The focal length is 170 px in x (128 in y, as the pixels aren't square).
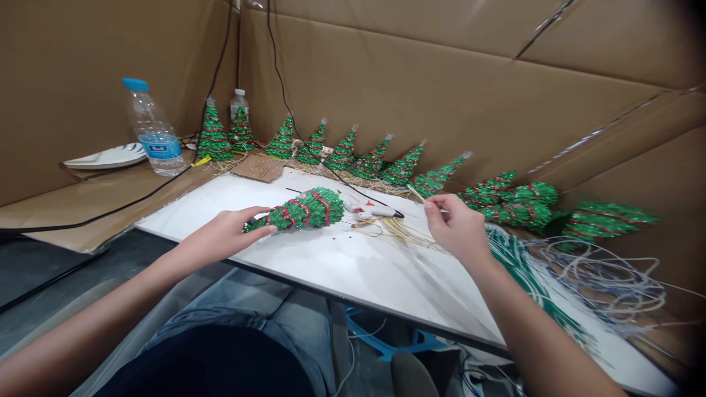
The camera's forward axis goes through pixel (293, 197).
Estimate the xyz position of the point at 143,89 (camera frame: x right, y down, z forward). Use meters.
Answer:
(-0.239, -0.228, 0.277)

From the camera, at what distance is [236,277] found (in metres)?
0.42

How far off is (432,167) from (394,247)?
1.537 feet

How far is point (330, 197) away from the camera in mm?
303

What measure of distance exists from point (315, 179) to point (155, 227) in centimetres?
40.8

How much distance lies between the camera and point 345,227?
370 millimetres

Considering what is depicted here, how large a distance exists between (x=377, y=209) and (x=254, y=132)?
0.61 meters

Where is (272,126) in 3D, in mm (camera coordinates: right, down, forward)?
(-85, -362, 672)

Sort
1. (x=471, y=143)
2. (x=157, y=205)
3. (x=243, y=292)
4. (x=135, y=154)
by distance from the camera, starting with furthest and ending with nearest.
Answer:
(x=471, y=143) → (x=135, y=154) → (x=243, y=292) → (x=157, y=205)

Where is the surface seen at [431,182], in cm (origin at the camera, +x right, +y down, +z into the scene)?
(42.4, -6.2, 53.7)

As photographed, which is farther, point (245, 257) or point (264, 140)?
point (264, 140)

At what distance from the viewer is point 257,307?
1.232ft

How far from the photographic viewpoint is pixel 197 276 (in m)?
0.52

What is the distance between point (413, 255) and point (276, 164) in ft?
1.51

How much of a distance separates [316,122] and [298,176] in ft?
0.91

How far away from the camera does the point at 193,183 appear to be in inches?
15.69

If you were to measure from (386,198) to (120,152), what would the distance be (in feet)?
2.35

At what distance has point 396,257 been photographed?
0.32 meters

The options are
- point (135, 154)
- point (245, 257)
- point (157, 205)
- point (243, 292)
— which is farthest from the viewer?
point (135, 154)

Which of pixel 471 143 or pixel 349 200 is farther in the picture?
pixel 471 143

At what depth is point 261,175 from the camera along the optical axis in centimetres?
47.5

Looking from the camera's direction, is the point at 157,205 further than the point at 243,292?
No

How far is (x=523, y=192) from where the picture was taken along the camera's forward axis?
54.1 centimetres
